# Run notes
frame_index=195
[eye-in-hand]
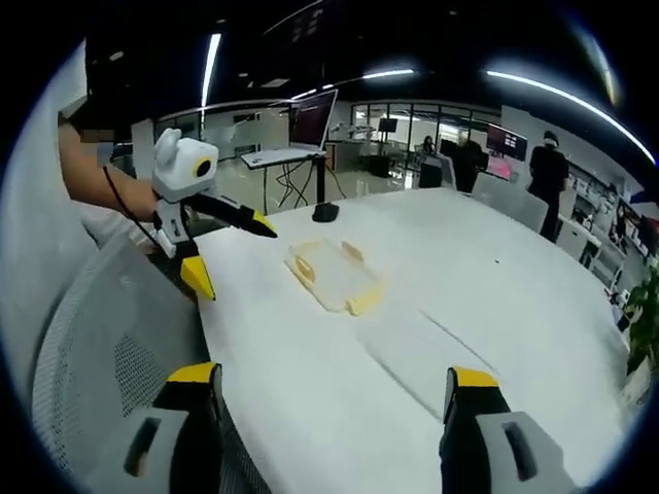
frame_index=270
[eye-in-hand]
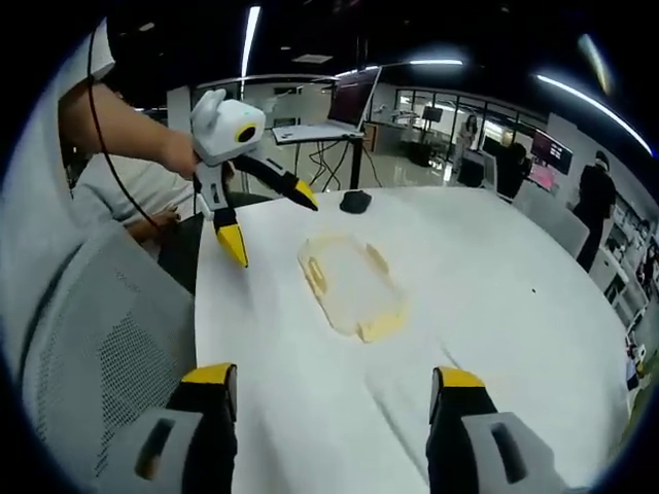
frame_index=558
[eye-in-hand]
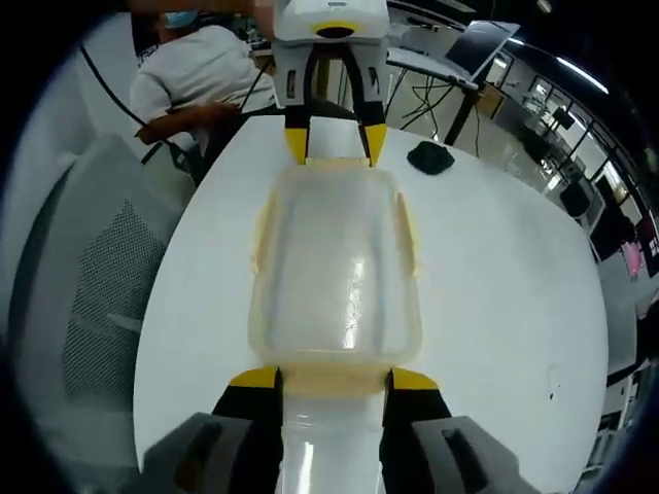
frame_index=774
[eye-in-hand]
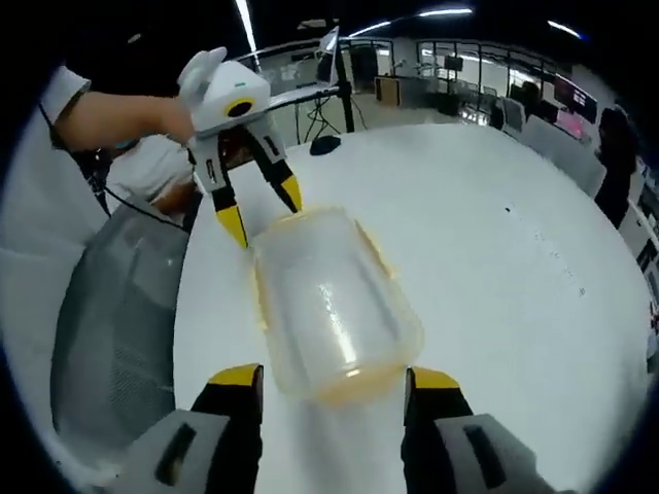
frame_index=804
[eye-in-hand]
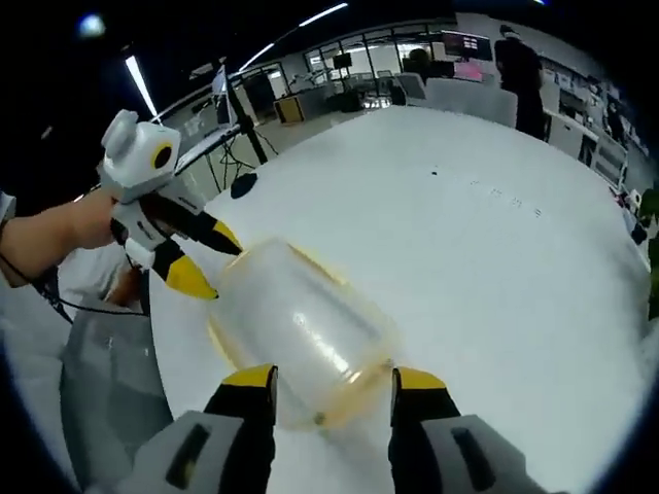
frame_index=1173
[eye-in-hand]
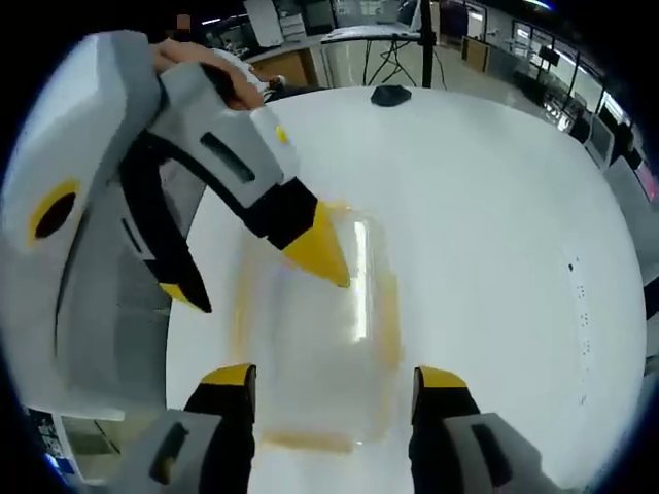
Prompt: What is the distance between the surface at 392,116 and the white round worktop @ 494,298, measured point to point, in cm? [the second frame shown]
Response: approximately 548.7cm

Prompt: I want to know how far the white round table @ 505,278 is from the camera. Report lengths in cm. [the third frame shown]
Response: approximately 23.8cm

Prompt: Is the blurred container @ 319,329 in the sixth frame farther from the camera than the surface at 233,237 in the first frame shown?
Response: no

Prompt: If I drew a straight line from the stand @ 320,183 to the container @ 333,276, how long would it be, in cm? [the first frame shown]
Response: approximately 67.0cm

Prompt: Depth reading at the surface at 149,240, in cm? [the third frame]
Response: approximately 20.4cm

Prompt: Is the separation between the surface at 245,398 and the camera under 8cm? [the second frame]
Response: no

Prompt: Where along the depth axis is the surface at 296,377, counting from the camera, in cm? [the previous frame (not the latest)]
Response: approximately 19.2cm

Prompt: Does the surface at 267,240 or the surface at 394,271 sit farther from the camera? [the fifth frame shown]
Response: the surface at 267,240

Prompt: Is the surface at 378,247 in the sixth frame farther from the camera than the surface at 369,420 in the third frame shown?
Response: yes

